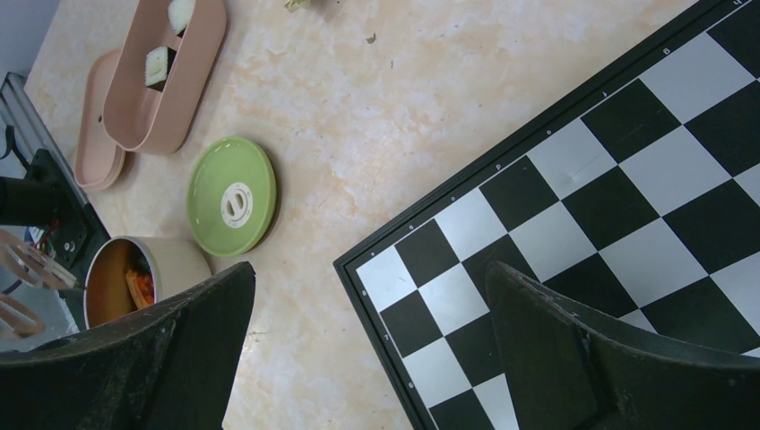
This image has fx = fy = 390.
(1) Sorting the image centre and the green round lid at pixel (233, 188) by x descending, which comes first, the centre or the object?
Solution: the centre
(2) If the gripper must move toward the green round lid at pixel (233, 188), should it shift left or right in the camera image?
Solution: left
